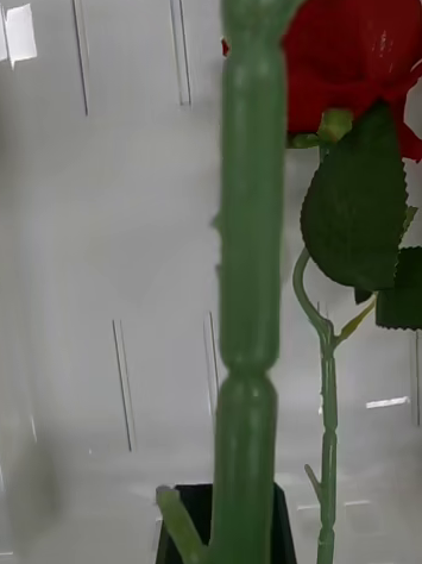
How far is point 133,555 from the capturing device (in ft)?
0.782

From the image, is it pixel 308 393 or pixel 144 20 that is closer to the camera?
pixel 144 20

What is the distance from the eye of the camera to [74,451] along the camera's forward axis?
26.4cm

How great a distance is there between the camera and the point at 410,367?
250 mm

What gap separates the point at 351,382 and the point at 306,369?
0.026m

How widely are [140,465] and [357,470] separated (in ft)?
0.393

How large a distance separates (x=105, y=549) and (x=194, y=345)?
0.369 ft

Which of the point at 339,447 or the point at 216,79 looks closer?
the point at 216,79

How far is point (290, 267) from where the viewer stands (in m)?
0.241

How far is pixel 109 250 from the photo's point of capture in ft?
0.798

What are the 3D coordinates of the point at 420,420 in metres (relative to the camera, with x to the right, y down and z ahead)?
(0.114, 0.075, 0.254)

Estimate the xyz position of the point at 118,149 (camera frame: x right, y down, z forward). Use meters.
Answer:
(-0.047, -0.067, 0.234)

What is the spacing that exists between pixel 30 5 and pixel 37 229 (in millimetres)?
109

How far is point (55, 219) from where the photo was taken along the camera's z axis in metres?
0.241

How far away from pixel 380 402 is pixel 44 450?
18.7 cm

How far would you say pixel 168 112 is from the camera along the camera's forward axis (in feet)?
0.753

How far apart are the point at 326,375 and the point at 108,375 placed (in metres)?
0.117

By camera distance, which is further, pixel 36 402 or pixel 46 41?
pixel 36 402

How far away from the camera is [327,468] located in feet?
0.851

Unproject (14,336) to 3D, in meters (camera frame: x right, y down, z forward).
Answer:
(-0.104, 0.029, 0.250)

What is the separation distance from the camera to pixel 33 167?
23.6cm
